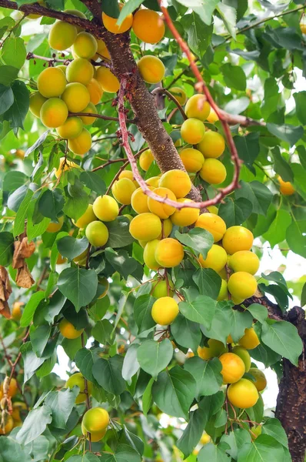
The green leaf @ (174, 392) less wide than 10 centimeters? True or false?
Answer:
True.
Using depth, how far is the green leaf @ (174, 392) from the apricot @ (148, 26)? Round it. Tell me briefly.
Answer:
The real-world distance between the green leaf @ (174, 392) and the apricot @ (148, 26) is approximately 52 centimeters.
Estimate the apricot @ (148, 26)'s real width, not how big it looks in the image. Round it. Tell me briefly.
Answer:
The width across the apricot @ (148, 26) works out to 4 centimeters.
